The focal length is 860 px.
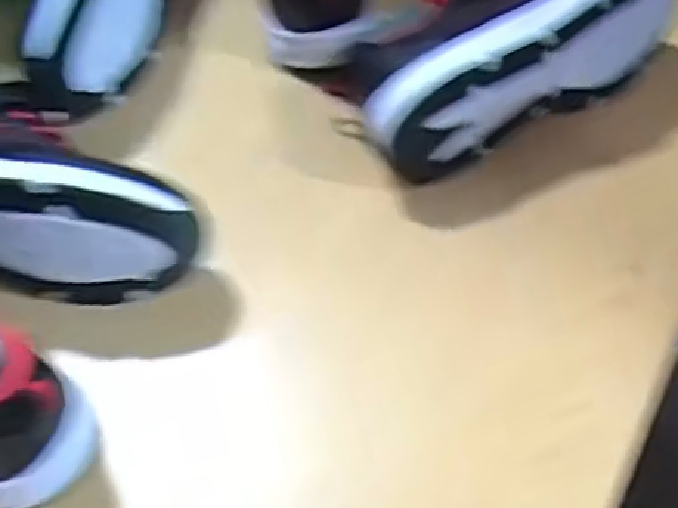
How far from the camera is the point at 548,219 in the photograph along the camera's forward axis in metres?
0.464

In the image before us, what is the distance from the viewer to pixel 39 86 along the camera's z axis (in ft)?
1.625

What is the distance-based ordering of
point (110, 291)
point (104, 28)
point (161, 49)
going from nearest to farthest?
point (110, 291) → point (104, 28) → point (161, 49)

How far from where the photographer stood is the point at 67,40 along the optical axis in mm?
477

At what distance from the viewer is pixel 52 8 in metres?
0.467

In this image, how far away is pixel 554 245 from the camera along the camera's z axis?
46.0cm

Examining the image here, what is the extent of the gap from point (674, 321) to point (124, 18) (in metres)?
0.348

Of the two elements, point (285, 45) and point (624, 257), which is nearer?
point (624, 257)

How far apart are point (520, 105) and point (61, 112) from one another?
0.260 m

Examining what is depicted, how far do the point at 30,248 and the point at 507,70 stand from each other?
257mm

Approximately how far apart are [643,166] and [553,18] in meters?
0.093

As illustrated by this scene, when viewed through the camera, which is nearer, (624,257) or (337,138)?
(624,257)

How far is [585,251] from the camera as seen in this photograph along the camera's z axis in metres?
0.456

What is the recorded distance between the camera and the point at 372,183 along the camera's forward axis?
0.498 meters

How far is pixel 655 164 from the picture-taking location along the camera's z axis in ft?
1.519

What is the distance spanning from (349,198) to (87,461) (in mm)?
199

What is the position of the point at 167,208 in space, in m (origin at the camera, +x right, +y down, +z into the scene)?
(-0.079, -0.021, 0.408)

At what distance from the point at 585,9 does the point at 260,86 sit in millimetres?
193

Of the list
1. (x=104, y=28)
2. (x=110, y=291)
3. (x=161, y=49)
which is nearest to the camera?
(x=110, y=291)

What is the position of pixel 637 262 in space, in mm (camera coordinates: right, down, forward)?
(159, 4, 449)

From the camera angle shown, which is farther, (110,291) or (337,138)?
(337,138)

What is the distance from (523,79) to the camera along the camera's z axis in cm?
47.6

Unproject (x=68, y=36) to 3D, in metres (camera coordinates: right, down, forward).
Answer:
(-0.143, -0.115, 0.477)
